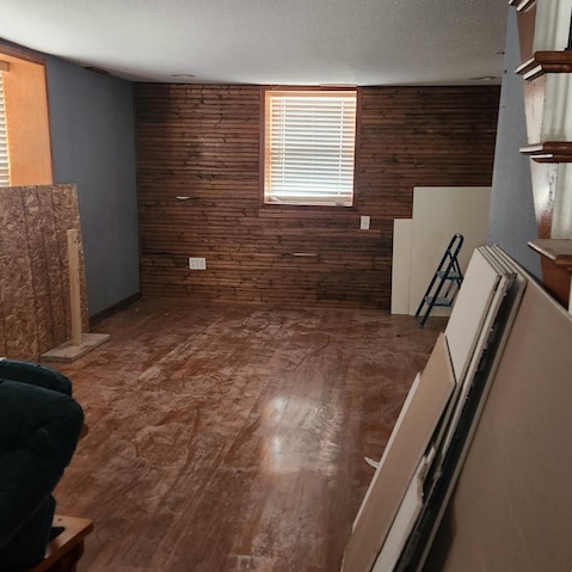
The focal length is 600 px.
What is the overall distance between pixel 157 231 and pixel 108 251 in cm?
79

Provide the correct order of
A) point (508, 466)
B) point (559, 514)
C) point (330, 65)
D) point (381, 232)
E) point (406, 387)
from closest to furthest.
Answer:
point (559, 514) → point (508, 466) → point (406, 387) → point (330, 65) → point (381, 232)

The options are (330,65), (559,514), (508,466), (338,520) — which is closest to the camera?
(559,514)

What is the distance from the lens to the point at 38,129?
471 cm

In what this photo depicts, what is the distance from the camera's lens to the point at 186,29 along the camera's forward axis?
3.70 meters

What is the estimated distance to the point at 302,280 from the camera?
6477 millimetres

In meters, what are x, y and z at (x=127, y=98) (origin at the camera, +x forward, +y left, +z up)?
(6.26, 1.63, 1.92)

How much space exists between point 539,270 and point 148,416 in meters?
2.59

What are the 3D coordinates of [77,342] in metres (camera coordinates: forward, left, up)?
(4.80, 1.67, -0.45)

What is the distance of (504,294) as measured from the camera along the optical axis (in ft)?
4.89

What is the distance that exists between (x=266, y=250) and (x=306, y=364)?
2.13 m

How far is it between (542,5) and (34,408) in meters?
1.80

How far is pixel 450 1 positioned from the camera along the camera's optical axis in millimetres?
3005

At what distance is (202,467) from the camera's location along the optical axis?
9.77 feet

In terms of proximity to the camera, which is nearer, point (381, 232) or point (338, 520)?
point (338, 520)

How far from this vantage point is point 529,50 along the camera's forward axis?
1749 millimetres

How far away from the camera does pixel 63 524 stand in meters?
1.93

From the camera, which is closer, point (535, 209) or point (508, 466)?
point (508, 466)

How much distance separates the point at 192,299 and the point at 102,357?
2092 mm

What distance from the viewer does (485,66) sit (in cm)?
479

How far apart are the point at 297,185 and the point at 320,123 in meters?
0.67

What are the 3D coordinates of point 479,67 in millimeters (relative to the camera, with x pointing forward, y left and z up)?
(4843, -1541, 1738)

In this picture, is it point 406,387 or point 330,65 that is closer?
point 406,387
